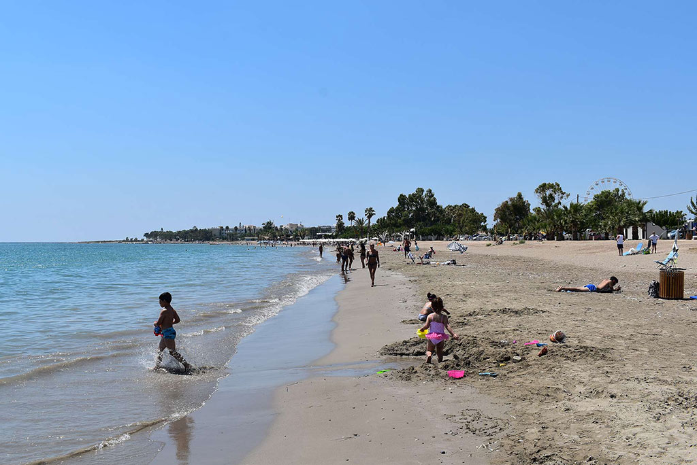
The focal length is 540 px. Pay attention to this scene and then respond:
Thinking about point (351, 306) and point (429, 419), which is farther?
point (351, 306)

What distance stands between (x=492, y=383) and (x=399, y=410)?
1.38 meters

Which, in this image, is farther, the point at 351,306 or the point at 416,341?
the point at 351,306

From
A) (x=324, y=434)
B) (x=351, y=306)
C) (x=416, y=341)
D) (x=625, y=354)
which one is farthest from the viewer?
(x=351, y=306)

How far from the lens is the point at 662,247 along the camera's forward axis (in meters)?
37.5

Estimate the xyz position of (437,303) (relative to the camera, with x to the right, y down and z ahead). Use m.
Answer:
(1.31, 1.05, 7.88)

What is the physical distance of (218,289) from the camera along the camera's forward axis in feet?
82.1

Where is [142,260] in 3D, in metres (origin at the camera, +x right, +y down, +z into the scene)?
(-27.01, 3.71, 70.25)

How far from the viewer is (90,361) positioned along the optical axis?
10023 millimetres

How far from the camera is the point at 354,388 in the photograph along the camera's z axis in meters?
7.06

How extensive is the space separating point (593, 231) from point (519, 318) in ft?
225

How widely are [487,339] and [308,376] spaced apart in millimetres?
2897

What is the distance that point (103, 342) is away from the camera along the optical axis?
11969mm

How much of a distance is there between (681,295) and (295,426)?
37.4ft

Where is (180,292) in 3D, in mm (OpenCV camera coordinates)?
(-7481, 2686, 23875)

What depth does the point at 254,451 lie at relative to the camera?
5176 millimetres

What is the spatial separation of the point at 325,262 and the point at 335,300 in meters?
36.9

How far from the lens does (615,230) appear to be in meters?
63.1

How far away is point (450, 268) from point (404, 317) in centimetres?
1546

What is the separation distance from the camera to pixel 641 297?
45.1 feet

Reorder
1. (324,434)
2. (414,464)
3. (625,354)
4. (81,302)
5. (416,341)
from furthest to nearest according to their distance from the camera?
(81,302) → (416,341) → (625,354) → (324,434) → (414,464)

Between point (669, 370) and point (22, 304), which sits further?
point (22, 304)

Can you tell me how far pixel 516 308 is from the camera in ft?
37.5
